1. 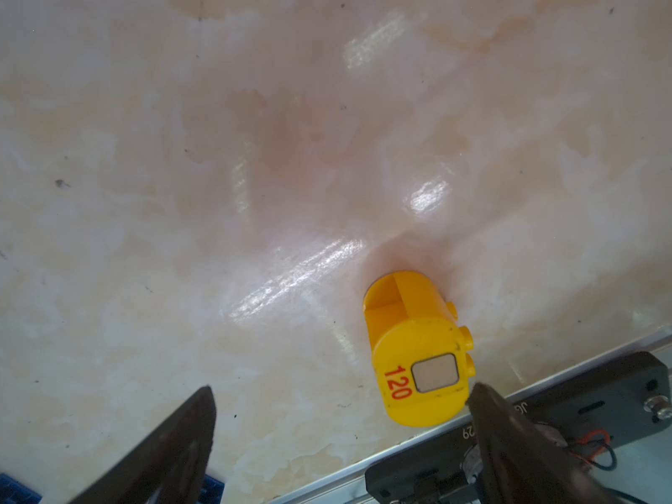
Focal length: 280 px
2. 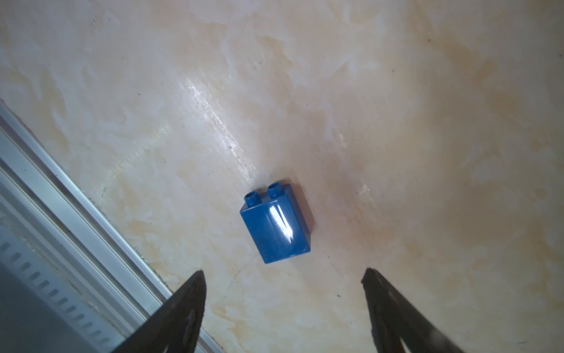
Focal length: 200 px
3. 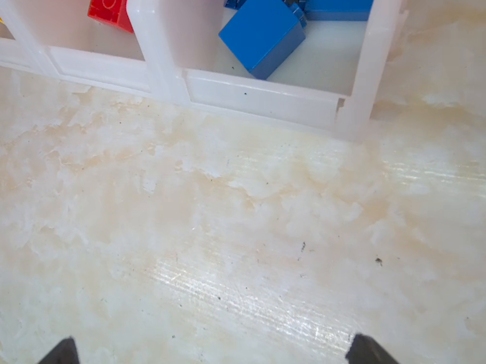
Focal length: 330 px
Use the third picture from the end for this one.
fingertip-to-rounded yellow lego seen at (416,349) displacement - right 1.2 in; up 0.0 in; forward 0.8 in
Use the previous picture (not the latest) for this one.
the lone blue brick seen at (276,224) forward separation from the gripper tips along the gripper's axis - 1.2 in
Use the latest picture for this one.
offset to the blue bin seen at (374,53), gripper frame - right 2.7 in; up 2.6 in; forward 3.1 in
